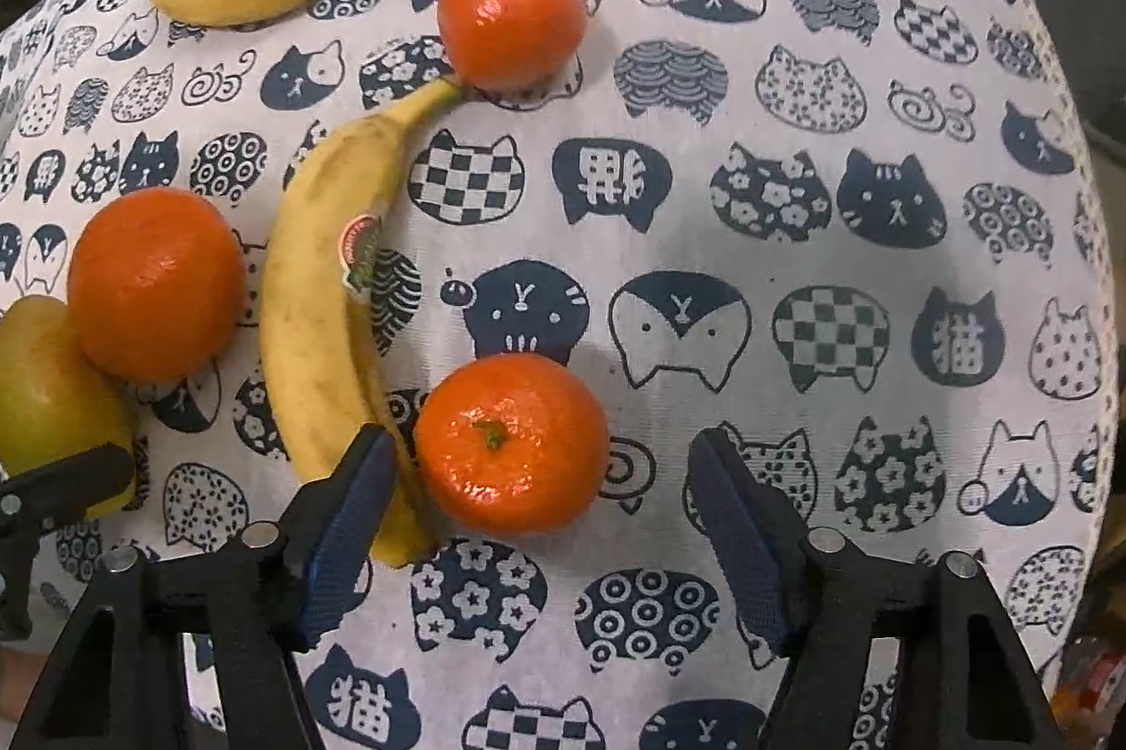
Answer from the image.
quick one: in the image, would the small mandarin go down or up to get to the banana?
Up.

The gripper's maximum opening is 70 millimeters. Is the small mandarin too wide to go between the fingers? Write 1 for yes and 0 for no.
0

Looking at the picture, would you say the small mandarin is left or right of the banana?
Right.

